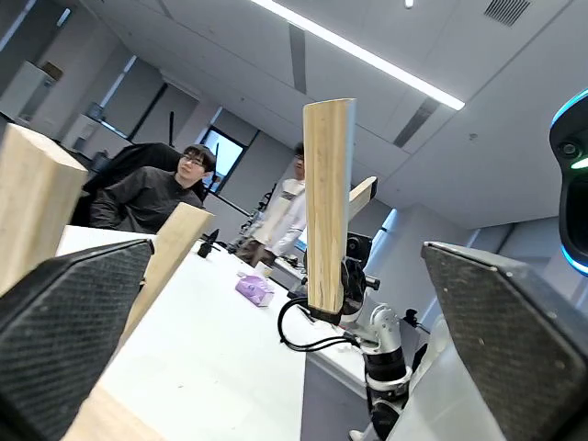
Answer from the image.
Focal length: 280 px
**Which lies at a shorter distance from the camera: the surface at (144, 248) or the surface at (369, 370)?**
the surface at (144, 248)

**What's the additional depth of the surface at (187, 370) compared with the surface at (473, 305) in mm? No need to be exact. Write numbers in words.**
three hundred eighty-six millimetres

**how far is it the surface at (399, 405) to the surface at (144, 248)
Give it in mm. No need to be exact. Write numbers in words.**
four hundred eighty-nine millimetres

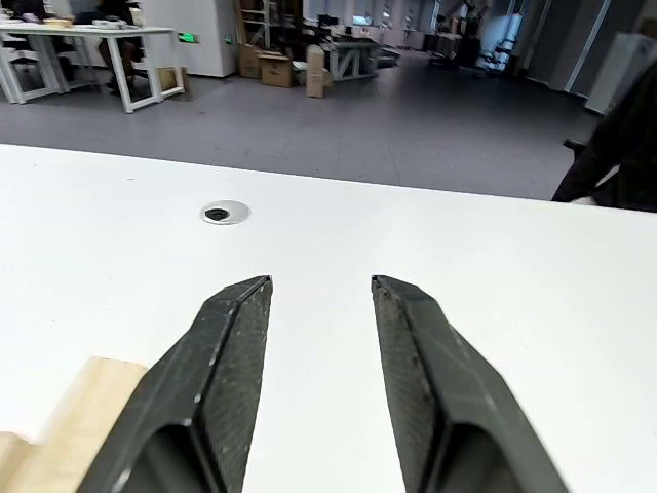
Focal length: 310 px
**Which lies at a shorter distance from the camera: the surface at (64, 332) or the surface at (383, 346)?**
the surface at (383, 346)

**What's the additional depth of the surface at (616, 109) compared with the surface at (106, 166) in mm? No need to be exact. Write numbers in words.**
four hundred forty-six millimetres

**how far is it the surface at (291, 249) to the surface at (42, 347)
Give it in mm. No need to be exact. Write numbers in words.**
one hundred ninety-seven millimetres

